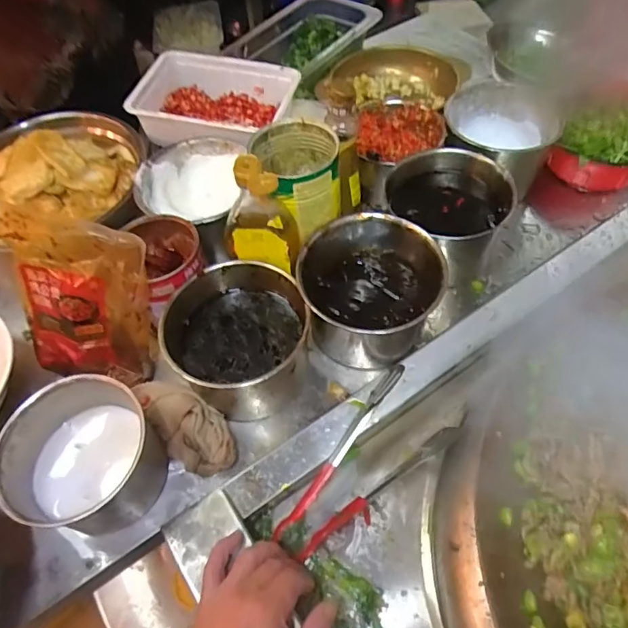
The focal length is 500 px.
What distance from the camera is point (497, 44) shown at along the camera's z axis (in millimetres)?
741

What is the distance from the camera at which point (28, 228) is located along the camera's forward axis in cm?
49.5

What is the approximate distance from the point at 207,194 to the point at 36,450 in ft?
1.21

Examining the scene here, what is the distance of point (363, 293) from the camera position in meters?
0.60

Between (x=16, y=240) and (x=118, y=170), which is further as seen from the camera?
(x=118, y=170)

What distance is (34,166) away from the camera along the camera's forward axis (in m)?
0.62

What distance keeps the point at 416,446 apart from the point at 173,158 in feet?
1.54

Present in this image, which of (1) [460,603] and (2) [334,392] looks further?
(2) [334,392]

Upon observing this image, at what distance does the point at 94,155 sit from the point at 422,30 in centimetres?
63.9

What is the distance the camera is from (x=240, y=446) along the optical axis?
1.830 feet

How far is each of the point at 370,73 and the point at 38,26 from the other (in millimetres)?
525

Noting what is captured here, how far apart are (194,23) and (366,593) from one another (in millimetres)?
1675

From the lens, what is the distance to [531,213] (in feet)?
2.33

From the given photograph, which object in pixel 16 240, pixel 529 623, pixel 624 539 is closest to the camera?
pixel 529 623

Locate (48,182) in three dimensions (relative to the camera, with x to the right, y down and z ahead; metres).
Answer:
(-0.334, -0.166, 0.636)

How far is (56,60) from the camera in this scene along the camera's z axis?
0.81 m

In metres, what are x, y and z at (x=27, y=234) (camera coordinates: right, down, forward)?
(-0.284, -0.079, 0.501)

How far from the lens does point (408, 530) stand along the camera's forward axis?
521 mm

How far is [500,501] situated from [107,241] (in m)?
0.42

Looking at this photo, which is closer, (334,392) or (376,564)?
(376,564)

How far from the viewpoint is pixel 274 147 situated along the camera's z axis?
0.58 m

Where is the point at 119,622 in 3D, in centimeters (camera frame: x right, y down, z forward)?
(-37.0, 58.8, 96.1)

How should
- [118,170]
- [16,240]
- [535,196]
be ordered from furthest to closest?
[535,196], [118,170], [16,240]
